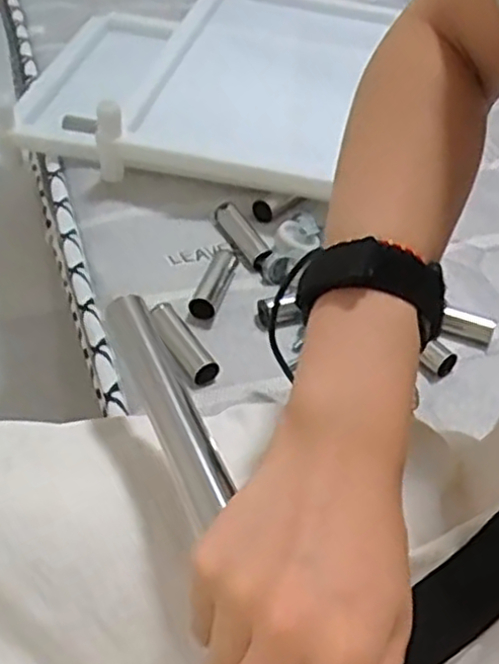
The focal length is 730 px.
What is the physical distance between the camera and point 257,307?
60.9 cm

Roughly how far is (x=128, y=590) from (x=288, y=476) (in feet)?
0.400

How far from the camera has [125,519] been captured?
35.1 cm

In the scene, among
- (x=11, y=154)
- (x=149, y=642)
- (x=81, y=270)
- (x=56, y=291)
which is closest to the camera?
(x=149, y=642)

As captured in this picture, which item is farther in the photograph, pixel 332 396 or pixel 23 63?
pixel 23 63

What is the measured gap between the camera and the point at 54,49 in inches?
34.94

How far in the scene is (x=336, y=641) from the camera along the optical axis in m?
0.232

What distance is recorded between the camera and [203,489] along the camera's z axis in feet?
1.222

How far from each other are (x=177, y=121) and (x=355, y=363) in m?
0.598

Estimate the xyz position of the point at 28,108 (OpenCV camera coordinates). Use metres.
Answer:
(-0.232, -0.234, 0.779)

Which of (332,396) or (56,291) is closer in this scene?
(332,396)

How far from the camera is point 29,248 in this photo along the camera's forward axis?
1.194 meters

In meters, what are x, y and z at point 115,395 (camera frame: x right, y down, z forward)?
(-0.098, 0.047, 0.537)

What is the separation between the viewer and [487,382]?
0.568 metres

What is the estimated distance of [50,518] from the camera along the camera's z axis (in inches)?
13.69

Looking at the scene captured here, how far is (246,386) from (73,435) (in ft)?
0.600

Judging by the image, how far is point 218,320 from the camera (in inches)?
23.60

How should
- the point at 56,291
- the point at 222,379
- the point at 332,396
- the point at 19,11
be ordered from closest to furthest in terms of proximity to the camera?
the point at 332,396 < the point at 222,379 < the point at 19,11 < the point at 56,291

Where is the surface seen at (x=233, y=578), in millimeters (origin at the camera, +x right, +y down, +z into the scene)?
(-6, 85, 249)

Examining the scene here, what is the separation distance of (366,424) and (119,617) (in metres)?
0.156

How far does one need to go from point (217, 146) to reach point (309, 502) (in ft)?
2.161

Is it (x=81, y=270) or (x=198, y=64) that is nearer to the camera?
(x=81, y=270)

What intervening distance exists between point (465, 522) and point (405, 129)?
177mm
